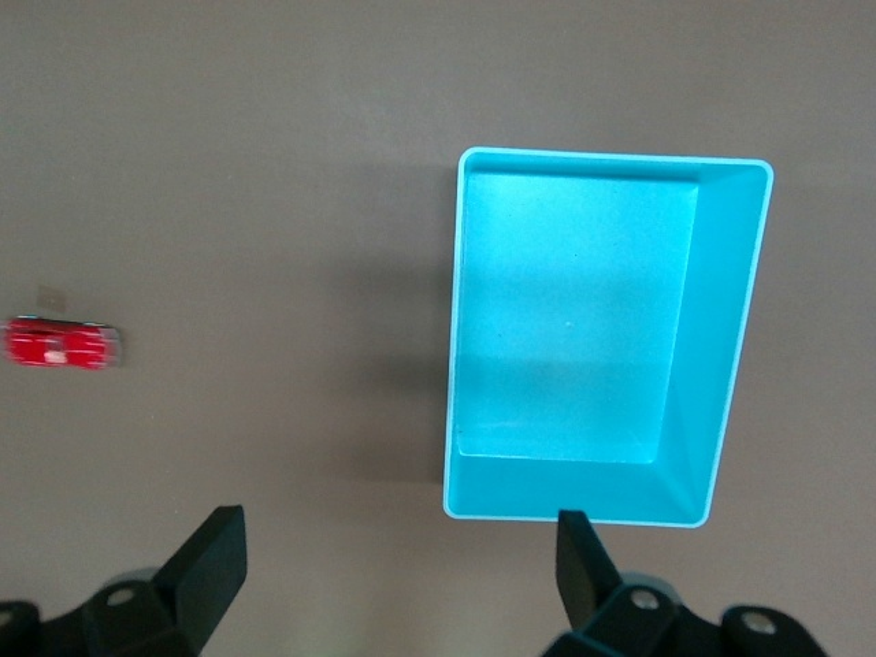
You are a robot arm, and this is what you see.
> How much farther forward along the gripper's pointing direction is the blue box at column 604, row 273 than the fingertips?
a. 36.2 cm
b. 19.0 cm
a. 36.2 cm
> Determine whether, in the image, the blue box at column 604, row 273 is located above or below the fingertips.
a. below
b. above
b. above
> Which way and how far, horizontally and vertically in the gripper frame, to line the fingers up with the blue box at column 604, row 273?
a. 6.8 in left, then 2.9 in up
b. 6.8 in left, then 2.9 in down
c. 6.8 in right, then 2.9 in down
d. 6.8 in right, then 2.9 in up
d. 6.8 in right, then 2.9 in up
